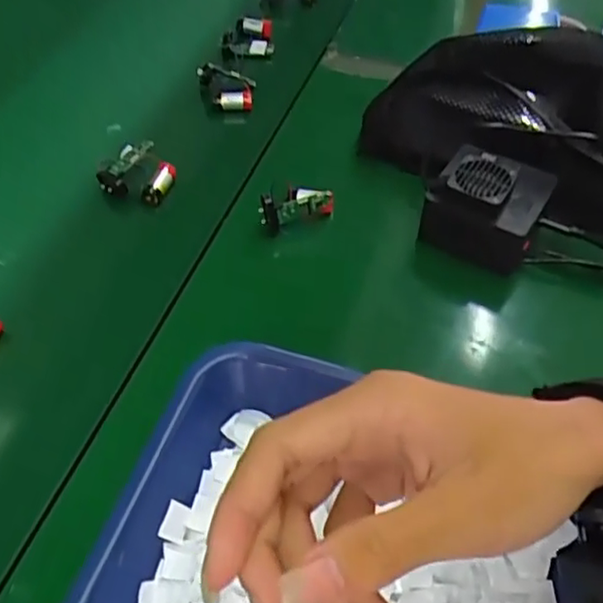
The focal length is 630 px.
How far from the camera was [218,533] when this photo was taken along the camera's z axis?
0.191 metres

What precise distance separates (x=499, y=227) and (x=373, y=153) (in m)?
0.143

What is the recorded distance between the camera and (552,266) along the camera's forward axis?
45.9 centimetres

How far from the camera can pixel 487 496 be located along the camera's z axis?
0.196 meters

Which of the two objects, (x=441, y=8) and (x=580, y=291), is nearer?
(x=580, y=291)

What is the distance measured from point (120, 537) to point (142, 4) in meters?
0.493

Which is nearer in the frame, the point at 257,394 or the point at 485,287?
the point at 257,394

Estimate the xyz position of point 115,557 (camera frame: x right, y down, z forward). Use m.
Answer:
(-0.093, 0.128, 0.316)

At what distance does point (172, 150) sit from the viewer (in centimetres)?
63.9

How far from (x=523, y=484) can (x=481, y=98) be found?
371mm

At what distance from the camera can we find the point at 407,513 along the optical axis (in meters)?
0.194

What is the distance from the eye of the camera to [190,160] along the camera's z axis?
0.642 meters

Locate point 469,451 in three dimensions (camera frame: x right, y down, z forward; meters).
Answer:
(0.053, 0.048, 0.200)

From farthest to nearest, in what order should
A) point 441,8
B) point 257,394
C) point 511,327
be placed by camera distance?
point 441,8 → point 511,327 → point 257,394

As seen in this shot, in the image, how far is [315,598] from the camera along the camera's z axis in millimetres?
179

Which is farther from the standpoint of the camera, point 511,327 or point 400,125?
point 400,125

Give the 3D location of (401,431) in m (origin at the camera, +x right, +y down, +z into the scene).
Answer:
(0.032, 0.042, 0.203)

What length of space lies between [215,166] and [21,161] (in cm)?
19.7

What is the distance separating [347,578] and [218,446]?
20.9 centimetres

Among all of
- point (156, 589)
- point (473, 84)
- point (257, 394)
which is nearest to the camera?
point (156, 589)

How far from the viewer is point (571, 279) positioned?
460 mm

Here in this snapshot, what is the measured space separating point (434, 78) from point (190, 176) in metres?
0.269

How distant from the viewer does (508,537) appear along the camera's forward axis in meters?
0.197
